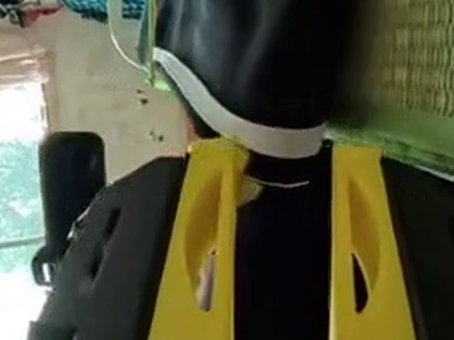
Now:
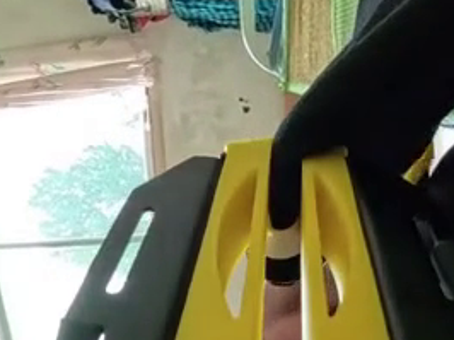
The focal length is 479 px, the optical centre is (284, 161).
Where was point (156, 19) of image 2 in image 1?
[47, 12]
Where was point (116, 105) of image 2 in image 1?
[23, 100]
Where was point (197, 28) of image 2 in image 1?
[90, 19]
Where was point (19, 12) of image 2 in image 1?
out of view
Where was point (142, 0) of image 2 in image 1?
out of view
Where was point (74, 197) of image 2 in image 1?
out of view
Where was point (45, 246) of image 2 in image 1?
out of view
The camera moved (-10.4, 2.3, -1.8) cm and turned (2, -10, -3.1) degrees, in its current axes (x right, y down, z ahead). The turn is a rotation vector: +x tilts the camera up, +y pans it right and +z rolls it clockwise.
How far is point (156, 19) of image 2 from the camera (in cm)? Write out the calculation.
Match in image 1: (47, 12)
Lens distortion: too large to triangulate
Estimated depth ≈ 328.8 cm
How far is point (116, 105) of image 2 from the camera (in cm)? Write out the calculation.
Match in image 1: (23, 100)
Lens distortion: too large to triangulate
Estimated depth ≈ 358.0 cm
